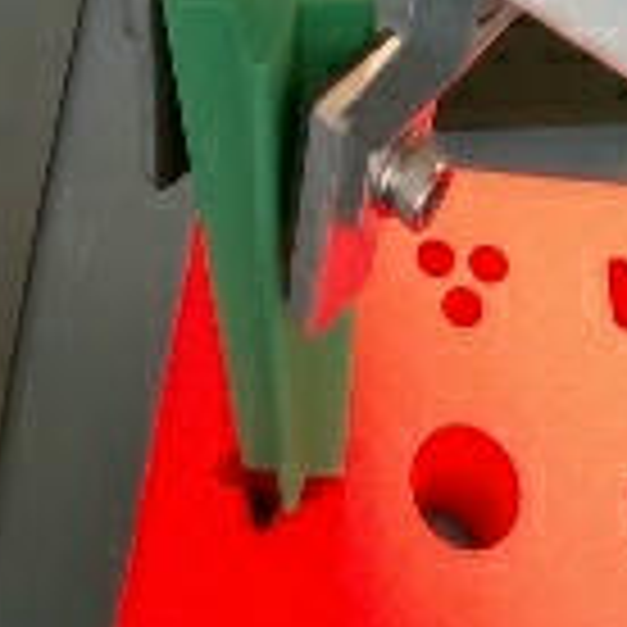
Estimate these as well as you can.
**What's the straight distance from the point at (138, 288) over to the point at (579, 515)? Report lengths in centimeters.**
20.6 cm

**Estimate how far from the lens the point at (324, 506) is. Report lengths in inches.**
9.5 in, roughly.

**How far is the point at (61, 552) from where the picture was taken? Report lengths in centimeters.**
27.9 cm from the camera.

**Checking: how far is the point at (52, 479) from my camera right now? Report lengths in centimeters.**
Approximately 29.3 cm.

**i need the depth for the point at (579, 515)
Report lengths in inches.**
Around 9.6 in.

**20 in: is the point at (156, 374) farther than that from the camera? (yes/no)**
no

